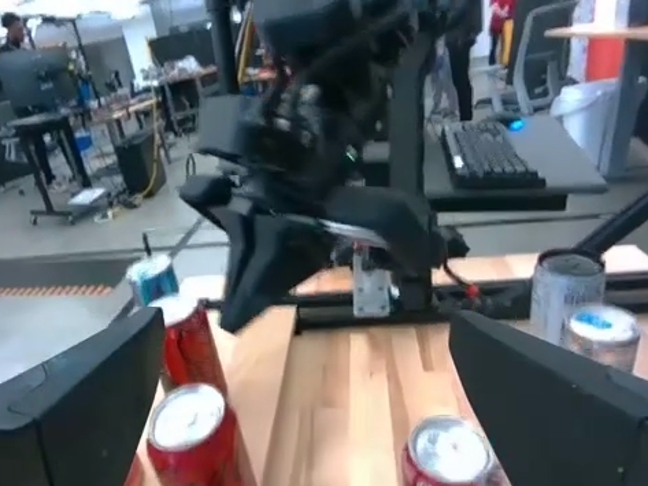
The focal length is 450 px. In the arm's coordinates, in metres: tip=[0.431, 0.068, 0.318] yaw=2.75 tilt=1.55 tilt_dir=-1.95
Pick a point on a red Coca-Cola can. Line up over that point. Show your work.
Red Coca-Cola can: pixel (192, 363)
Going straight down, the gripper lands: below the image
Offset right in the image ≈ -0.119 m
Offset up in the image ≈ 0.266 m
Image right, in the arm's axes = (cos(yaw), sin(yaw)) = (cos(2.75), sin(2.75)) = (-0.924, 0.382)
Image up, in the arm's axes = (-sin(yaw), cos(yaw)) = (-0.382, -0.924)
Move = offset right × image right + offset up × image up = -0.119 × (-0.924, 0.382) + 0.266 × (-0.382, -0.924) = (0.008, -0.291) m
Target = tip + move = (0.431, 0.068) + (0.008, -0.291) = (0.439, -0.223) m
Distance to move = √(0.008² + (-0.291)²) = 0.291 m
Lined up before the move (within 0.02 m)? 0.291 ≥ 0.02, so no
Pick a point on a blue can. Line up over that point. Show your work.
Blue can: pixel (150, 275)
Going straight down, the gripper lands: below the image
Offset right in the image ≈ -0.167 m
Offset up in the image ≈ 0.352 m
Image right, in the arm's axes = (cos(yaw), sin(yaw)) = (cos(2.75), sin(2.75)) = (-0.924, 0.382)
Image up, in the arm's axes = (-sin(yaw), cos(yaw)) = (-0.382, -0.924)
Move = offset right × image right + offset up × image up = -0.167 × (-0.924, 0.382) + 0.352 × (-0.382, -0.924) = (0.020, -0.389) m
Target = tip + move = (0.431, 0.068) + (0.020, -0.389) = (0.451, -0.321) m
Distance to move = √(0.020² + (-0.389)²) = 0.390 m
Lined up before the move (within 0.02 m)? 0.390 ≥ 0.02, so no
